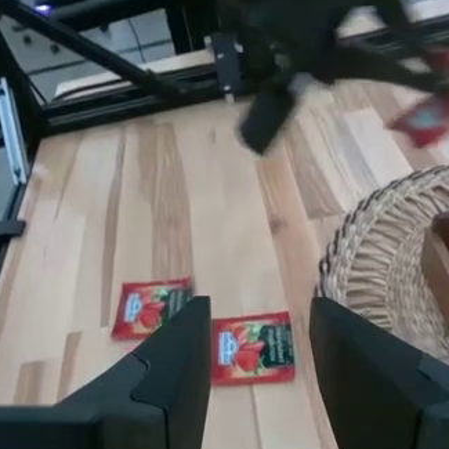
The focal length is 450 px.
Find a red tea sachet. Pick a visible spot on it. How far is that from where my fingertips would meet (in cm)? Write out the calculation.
Where the fingertips would meet: at (261, 311), depth ≈ 10.9 cm
Red tea sachet: at (252, 343), depth ≈ 39.8 cm
Forward = object depth − fingertip depth = 39.8 − 10.9 = 28.9 cm
Right of the fingertips ≈ 2.0 cm
Down from the fingertips ≈ 7.8 cm
Total distance = √(forward² + right² + down²) = √(28.9² + 2.0² + 7.8²) = 30.0 cm
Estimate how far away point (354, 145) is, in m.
0.56
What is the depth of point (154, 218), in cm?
53.9
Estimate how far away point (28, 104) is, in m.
0.68
